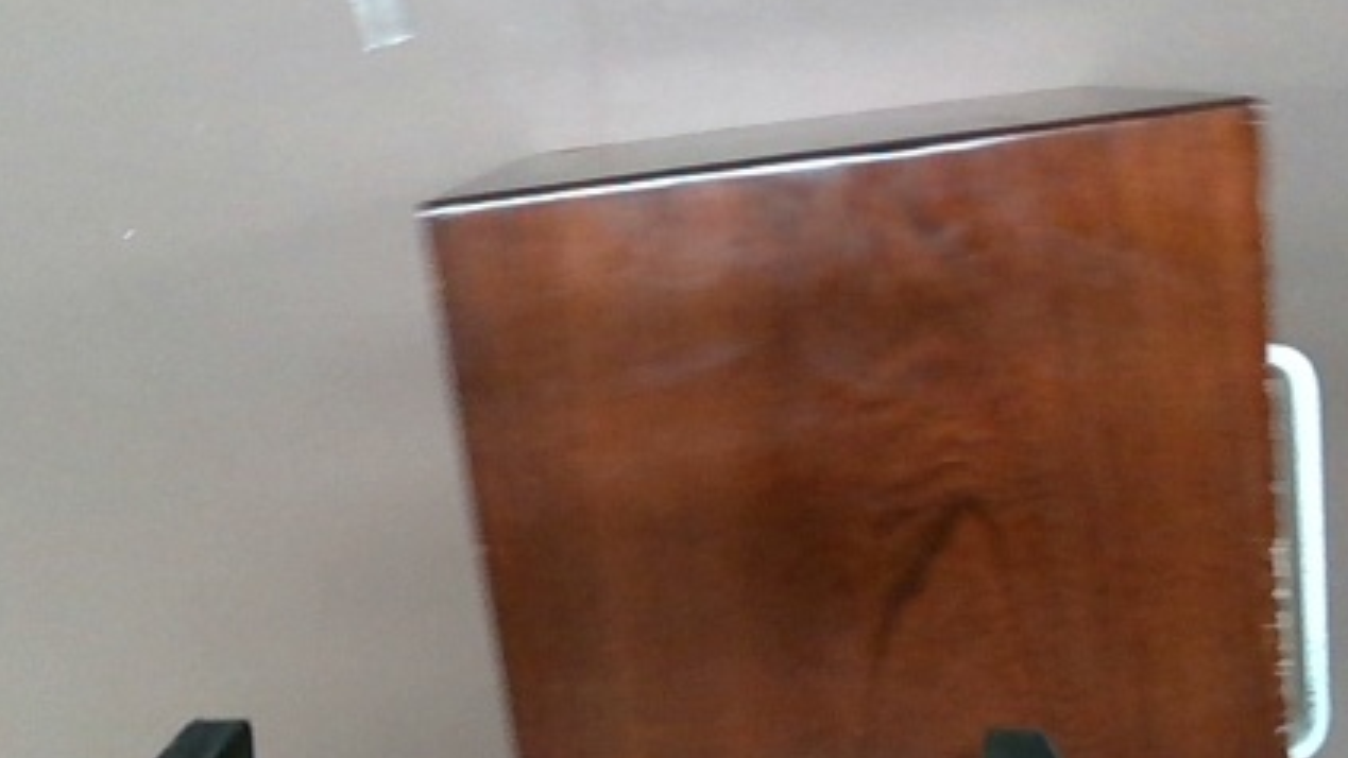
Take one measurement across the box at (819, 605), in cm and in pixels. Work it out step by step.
Real span: about 25.1 cm
Opposite edges: (497, 646), (1272, 549)
Span in the image = sqrt((1272 - 497)^2 + (646 - 549)^2) = 781 px
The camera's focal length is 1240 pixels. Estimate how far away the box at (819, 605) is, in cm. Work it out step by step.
Distance from the camera = focal length * real span / span in the image = 1240 * 25.1 / 781 = 39.9 cm
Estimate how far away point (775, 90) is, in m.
0.576
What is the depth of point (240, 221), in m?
0.593
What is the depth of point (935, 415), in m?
0.385
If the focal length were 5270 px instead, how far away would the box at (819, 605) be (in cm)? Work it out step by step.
Distance from the camera = focal length * real span / span in the image = 5270 * 25.1 / 781 = 169.4 cm
